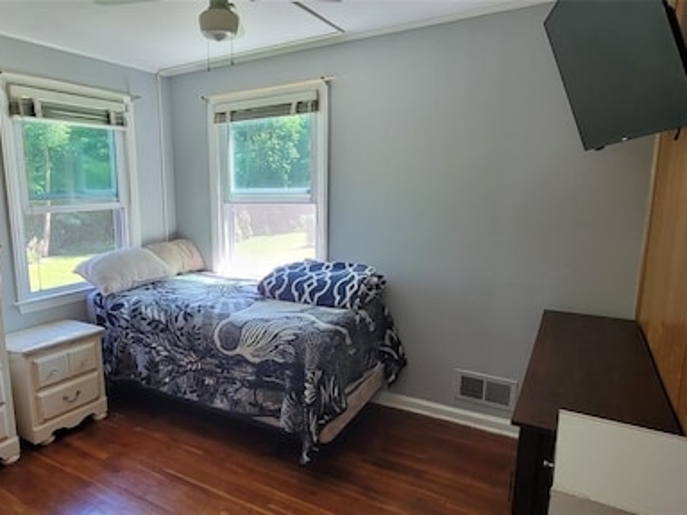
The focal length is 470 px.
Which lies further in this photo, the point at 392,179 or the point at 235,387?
the point at 392,179

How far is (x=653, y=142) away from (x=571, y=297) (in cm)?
81

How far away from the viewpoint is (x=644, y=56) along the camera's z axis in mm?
1231

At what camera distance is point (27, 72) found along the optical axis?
2.58 m

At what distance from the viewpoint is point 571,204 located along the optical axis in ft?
8.55

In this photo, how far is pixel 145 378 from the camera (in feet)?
8.91

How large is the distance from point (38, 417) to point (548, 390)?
2439 mm

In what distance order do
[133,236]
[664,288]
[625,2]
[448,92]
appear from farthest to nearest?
1. [133,236]
2. [448,92]
3. [664,288]
4. [625,2]

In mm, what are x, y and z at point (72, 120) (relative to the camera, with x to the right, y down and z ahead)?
(-1789, -907, 2834)

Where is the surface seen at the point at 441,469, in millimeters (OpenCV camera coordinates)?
(462, 1058, 2460)

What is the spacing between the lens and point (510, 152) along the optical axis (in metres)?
2.69

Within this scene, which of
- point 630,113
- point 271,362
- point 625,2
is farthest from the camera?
point 271,362

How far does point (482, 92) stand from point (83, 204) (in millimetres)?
2609

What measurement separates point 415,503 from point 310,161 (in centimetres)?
209

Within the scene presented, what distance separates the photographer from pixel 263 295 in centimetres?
292

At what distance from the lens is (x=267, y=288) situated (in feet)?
9.59

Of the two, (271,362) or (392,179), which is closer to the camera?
(271,362)

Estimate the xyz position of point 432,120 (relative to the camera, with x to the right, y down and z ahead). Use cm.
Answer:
(48, -79, 283)

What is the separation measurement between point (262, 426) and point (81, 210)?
74.9 inches

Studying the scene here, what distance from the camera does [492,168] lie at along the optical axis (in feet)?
8.98

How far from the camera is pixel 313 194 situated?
3206 mm

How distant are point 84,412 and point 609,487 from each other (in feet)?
8.50

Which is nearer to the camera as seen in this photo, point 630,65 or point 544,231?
point 630,65
